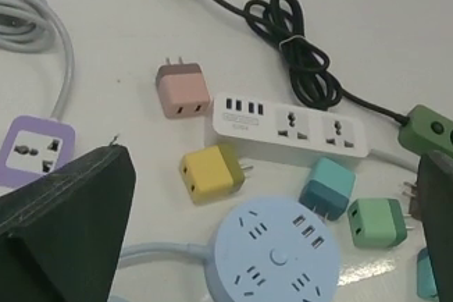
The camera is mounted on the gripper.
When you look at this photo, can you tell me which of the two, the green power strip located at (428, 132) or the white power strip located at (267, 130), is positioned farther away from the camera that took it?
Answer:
green power strip
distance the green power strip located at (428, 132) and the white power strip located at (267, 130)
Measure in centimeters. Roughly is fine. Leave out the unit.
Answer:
19
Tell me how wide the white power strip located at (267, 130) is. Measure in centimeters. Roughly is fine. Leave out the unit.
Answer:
6
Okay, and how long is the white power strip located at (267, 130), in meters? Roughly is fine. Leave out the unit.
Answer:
0.16
